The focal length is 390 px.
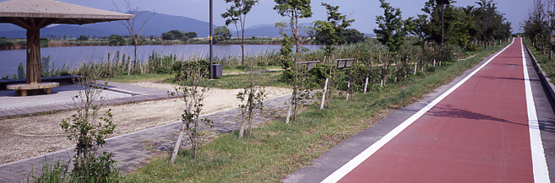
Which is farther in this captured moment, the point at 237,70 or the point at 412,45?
the point at 412,45

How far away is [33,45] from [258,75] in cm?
951

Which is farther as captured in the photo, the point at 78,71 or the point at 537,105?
the point at 78,71

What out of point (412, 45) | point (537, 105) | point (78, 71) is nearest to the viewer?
point (537, 105)

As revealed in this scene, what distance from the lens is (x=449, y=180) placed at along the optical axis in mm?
4457

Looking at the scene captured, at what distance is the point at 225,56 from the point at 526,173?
23336mm

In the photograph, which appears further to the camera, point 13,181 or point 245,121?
point 245,121

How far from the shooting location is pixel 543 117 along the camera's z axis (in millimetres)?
8282

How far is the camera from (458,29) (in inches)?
1245

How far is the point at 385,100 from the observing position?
33.7ft

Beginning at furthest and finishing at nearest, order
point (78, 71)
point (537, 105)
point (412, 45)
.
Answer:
point (412, 45) > point (78, 71) > point (537, 105)

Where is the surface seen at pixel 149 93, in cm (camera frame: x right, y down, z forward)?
(-412, 5, 1239)

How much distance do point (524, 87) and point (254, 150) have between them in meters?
11.9

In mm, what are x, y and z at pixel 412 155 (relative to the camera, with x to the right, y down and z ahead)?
(1881, 894, 5429)

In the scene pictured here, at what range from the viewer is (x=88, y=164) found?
3.85m

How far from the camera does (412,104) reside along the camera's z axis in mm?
10123

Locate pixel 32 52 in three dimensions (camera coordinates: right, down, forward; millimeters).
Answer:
(-7946, -1260, 12478)

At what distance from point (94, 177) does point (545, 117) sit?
8712 mm

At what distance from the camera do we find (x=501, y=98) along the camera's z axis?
10945 millimetres

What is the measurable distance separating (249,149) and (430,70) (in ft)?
57.6

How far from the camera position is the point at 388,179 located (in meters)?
4.46

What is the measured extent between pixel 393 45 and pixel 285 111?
16.8 m

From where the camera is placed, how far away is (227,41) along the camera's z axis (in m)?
62.7
